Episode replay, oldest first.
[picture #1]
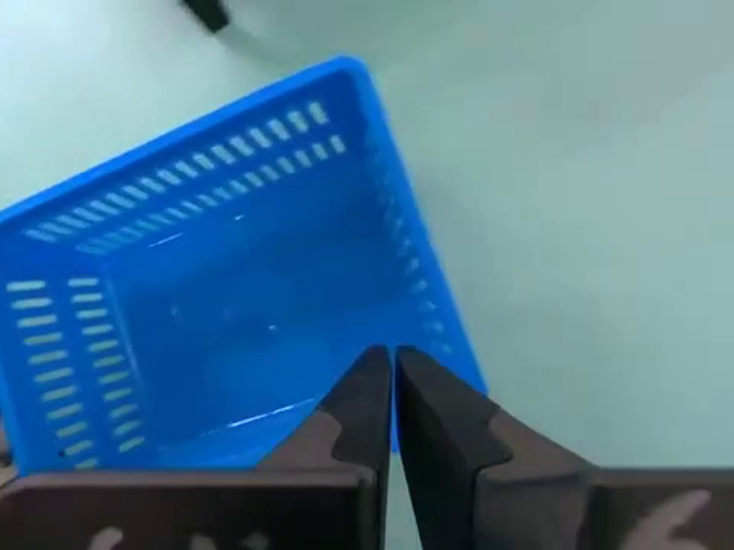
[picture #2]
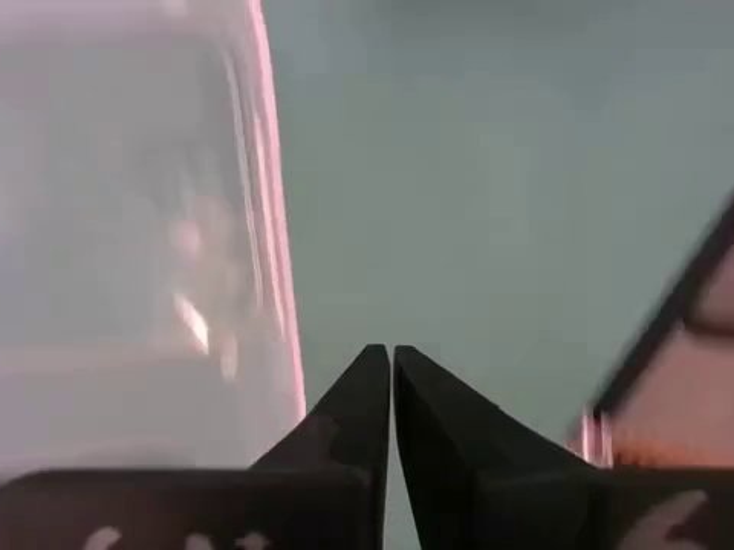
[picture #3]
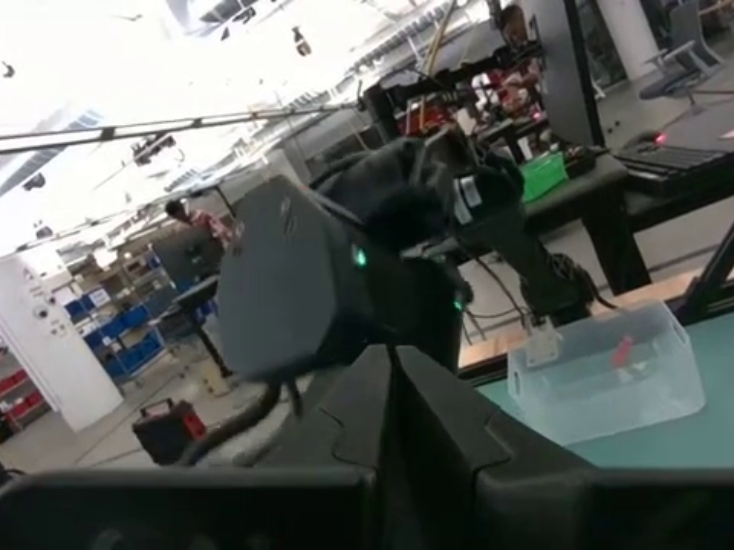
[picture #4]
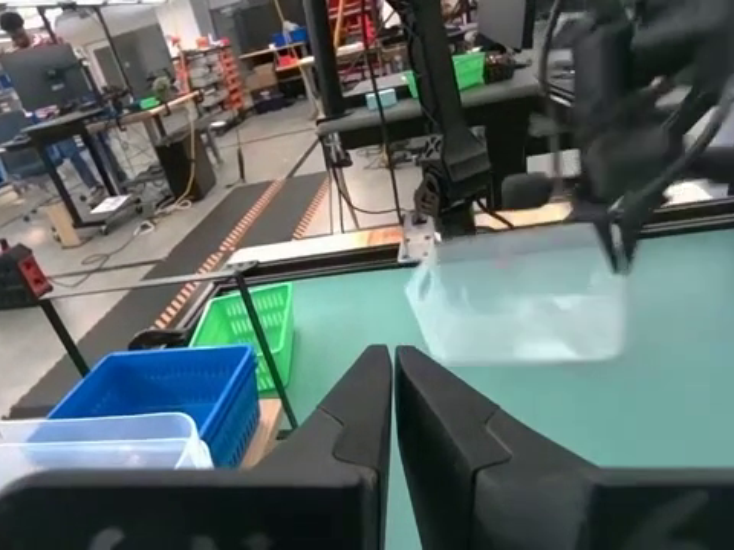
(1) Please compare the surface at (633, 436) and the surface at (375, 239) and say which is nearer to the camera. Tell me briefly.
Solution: The surface at (633, 436) is closest.
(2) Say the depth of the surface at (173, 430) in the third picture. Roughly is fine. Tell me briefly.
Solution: That's 347 centimeters.
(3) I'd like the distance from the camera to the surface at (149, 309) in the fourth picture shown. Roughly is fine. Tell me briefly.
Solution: Roughly 270 centimeters from the viewpoint.
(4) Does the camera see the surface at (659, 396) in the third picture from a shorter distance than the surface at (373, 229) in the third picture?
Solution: no
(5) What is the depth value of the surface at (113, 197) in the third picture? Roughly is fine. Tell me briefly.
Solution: It's roughly 503 centimeters from the lens.
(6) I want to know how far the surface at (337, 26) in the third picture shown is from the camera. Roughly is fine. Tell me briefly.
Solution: 485 centimeters from the camera.
